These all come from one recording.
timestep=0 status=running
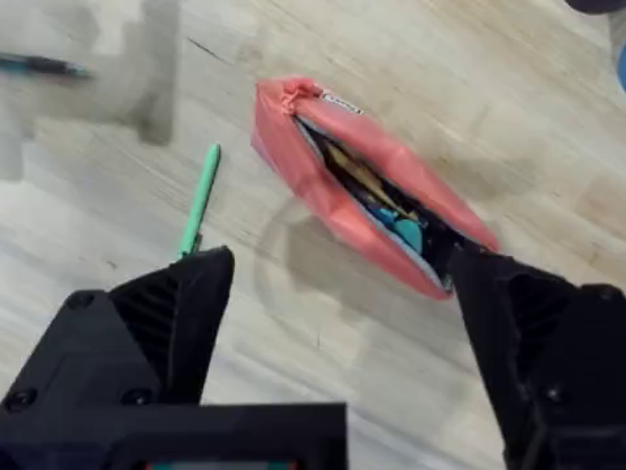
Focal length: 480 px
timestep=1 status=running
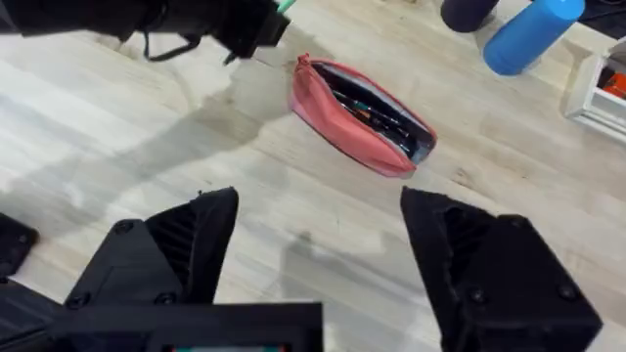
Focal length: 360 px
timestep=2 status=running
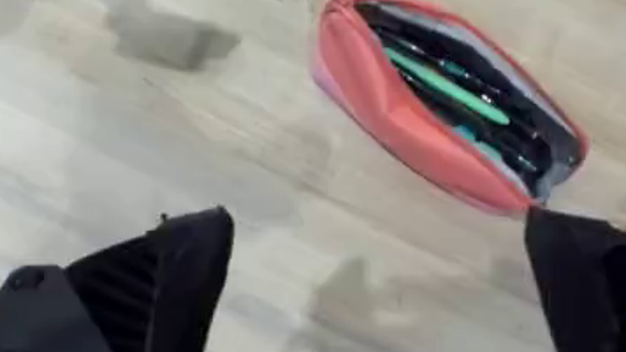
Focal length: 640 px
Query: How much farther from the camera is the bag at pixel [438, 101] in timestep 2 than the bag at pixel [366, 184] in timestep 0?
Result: 3.8 inches
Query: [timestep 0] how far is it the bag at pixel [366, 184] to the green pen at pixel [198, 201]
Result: 6.0 inches
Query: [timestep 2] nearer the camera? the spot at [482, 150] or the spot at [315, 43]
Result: the spot at [482, 150]
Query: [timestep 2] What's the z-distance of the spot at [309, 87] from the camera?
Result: 21.4 inches
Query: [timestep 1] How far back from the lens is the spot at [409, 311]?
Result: 20.5 inches
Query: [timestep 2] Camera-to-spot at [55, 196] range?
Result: 21.3 inches
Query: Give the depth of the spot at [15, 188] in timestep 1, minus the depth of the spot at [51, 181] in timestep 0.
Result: 3.2 inches
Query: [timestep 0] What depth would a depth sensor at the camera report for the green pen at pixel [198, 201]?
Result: 17.1 inches
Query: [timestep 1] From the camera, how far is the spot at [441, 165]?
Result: 22.2 inches
